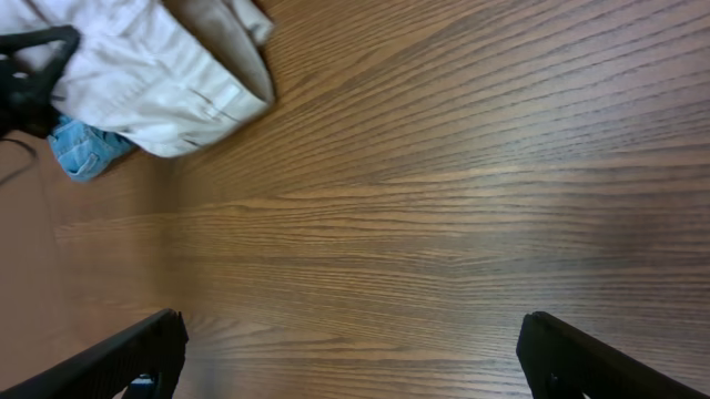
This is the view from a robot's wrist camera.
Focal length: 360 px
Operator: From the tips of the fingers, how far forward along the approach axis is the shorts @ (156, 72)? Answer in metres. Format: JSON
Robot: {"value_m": 0.29}
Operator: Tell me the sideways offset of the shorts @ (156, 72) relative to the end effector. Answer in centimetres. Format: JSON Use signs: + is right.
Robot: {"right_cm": -19}
